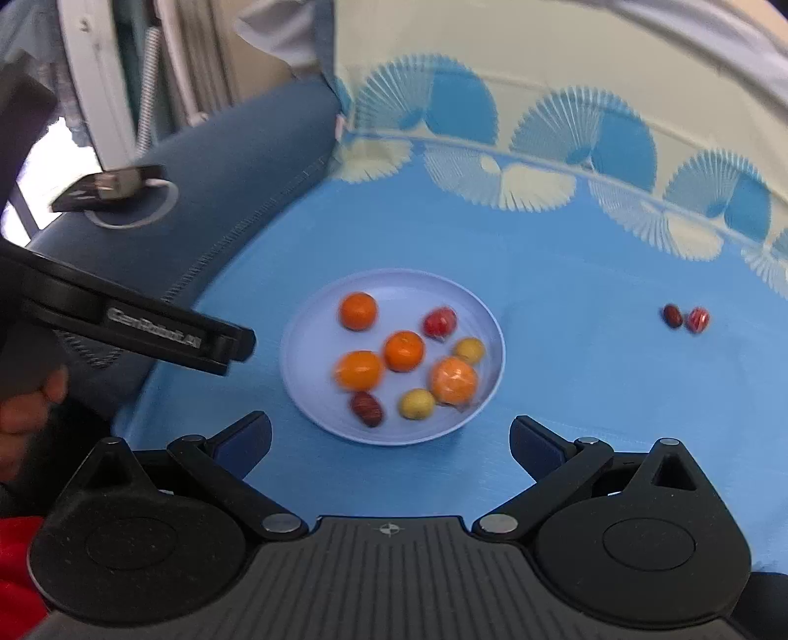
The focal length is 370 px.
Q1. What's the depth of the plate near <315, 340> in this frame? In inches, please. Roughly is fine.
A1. 14 inches, roughly.

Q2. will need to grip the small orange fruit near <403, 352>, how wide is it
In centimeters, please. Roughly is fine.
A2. I'd say 4 centimeters.

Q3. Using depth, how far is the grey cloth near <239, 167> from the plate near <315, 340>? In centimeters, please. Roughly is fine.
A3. Approximately 27 centimeters.

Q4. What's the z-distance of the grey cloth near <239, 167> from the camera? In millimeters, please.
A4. Roughly 424 millimeters from the viewpoint.

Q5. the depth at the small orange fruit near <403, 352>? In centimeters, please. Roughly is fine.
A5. It's 32 centimeters away.

